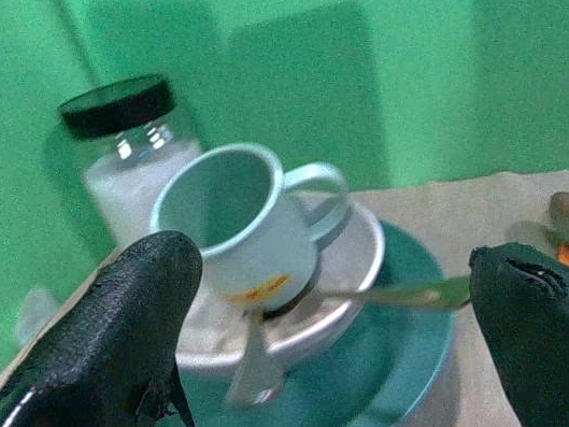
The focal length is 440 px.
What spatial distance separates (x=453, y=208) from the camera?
1.209 ft

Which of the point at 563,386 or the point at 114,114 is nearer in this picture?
the point at 563,386

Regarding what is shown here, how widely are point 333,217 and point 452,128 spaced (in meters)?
0.183

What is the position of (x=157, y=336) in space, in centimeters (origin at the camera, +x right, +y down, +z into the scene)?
(-2.2, 2.2, 7.8)

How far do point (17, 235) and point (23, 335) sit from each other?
0.078 m

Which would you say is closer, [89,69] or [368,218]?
[368,218]

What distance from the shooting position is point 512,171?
393mm

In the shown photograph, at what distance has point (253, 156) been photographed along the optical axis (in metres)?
0.252

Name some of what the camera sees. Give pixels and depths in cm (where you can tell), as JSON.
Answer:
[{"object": "white bowl", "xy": [349, 273], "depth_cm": 25.0}, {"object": "mug", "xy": [242, 221]}, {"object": "jar", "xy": [128, 150], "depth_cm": 35.4}]

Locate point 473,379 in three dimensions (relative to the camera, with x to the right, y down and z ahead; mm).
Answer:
(103, 90, 233)

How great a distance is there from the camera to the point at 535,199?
0.355m

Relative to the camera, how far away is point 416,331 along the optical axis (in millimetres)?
232

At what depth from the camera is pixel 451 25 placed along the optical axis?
341 mm

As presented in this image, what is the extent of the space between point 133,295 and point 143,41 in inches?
15.03

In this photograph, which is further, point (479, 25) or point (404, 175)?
point (404, 175)

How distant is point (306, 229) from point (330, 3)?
0.658 feet

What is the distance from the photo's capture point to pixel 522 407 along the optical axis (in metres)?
0.077

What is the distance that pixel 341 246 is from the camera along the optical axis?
266 mm
